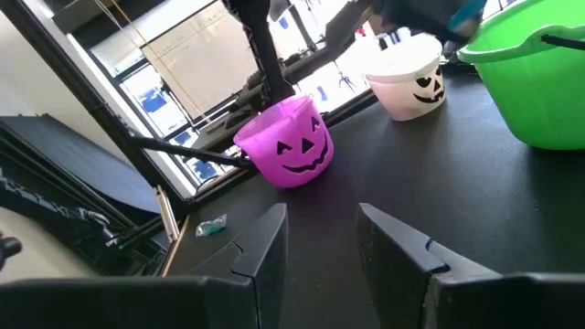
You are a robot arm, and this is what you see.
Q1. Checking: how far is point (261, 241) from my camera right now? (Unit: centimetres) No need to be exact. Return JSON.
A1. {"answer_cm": 7}

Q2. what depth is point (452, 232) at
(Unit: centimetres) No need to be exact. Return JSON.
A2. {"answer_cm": 30}

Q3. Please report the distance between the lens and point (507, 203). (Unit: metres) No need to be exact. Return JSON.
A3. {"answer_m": 0.29}

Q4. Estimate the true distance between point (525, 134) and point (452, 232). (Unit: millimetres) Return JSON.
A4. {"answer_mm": 131}

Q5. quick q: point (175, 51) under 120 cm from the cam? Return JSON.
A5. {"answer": false}

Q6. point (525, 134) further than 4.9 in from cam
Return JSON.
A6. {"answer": true}

